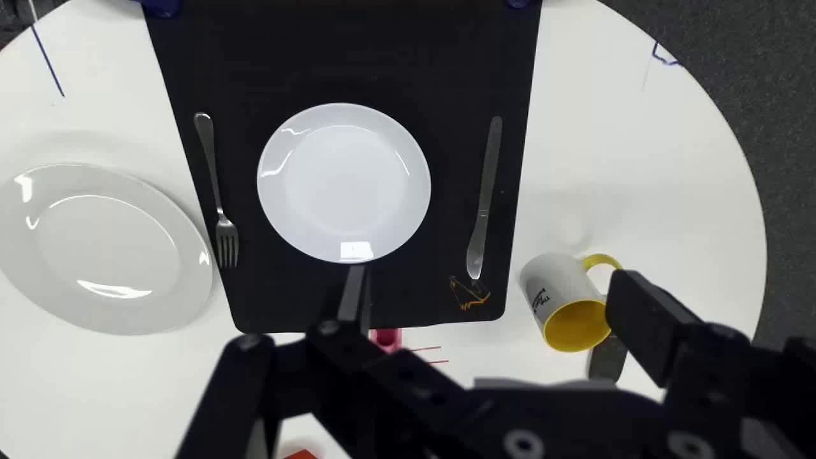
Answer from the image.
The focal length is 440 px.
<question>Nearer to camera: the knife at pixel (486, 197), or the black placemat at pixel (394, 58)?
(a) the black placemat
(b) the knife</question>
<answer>a</answer>
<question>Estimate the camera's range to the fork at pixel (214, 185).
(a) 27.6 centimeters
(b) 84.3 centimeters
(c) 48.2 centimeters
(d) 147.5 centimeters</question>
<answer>c</answer>
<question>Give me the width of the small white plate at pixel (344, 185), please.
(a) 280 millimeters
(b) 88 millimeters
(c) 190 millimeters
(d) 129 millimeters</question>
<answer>c</answer>
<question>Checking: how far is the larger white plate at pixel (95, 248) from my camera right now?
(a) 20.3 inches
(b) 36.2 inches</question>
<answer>a</answer>
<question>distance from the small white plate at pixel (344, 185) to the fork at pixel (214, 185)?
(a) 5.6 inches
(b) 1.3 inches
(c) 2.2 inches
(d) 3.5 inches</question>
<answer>a</answer>
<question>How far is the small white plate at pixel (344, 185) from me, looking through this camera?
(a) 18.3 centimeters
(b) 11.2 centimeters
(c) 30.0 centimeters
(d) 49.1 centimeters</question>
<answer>d</answer>
